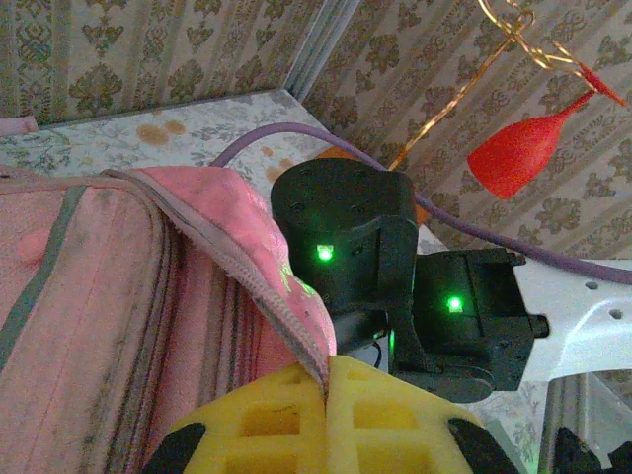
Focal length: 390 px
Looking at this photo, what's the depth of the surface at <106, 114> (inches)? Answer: 20.2
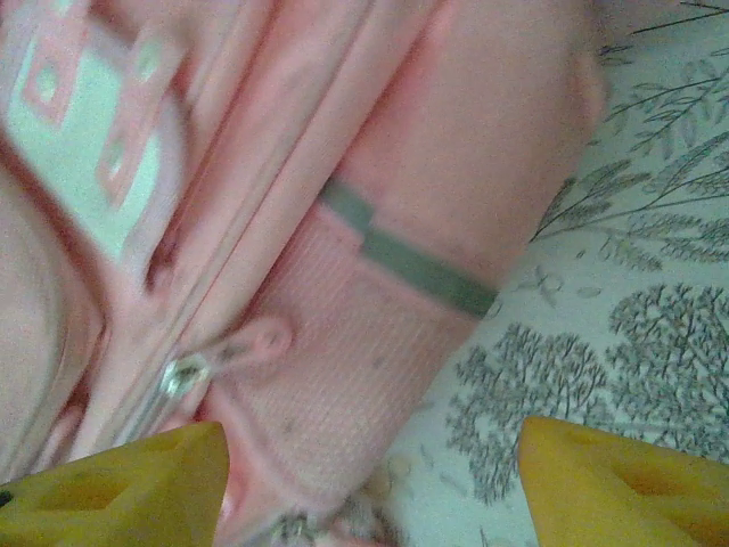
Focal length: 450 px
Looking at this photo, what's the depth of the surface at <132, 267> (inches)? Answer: 5.6
